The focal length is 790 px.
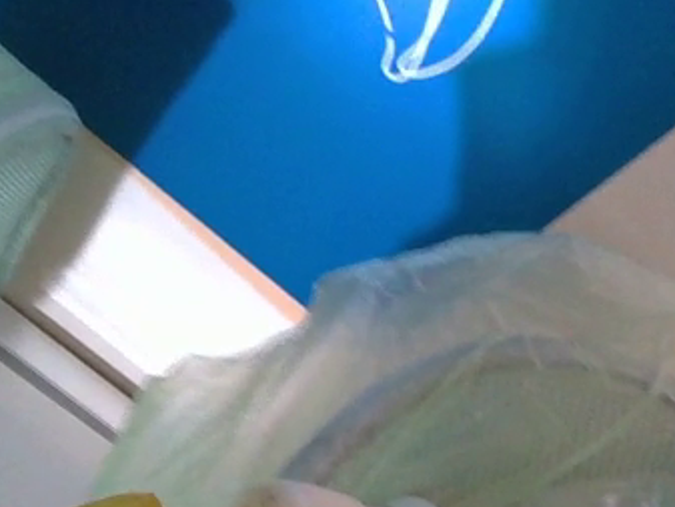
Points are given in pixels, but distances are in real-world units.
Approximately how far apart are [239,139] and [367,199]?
5.8 cm

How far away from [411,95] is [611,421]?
133mm

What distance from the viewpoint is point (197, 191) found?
13.91 inches

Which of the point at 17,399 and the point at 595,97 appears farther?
the point at 17,399

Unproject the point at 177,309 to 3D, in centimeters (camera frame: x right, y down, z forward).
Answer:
(-8.0, 2.8, 40.7)

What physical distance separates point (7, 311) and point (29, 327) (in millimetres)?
14

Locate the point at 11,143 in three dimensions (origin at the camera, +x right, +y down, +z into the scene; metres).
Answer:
(-0.084, -0.029, 0.212)

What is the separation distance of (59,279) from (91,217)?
5.6 cm

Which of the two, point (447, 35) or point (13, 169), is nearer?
point (13, 169)

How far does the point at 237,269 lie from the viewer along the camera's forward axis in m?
0.373

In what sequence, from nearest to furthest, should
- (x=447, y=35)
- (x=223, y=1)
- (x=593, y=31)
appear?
(x=593, y=31), (x=447, y=35), (x=223, y=1)

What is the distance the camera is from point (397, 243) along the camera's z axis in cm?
32.7

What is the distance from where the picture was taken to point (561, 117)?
0.876 feet

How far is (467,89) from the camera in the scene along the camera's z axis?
275mm

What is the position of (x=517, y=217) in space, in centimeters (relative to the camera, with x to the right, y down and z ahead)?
(6.9, -1.4, 29.8)

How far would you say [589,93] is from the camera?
10.14 inches

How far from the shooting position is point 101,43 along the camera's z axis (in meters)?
0.324

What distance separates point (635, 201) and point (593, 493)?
0.342 feet

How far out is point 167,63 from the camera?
0.318 meters

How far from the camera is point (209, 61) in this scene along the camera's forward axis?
31.0 cm

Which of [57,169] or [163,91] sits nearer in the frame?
[57,169]

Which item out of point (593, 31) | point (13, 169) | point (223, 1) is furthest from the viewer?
point (223, 1)

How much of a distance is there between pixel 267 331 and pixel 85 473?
0.392 feet
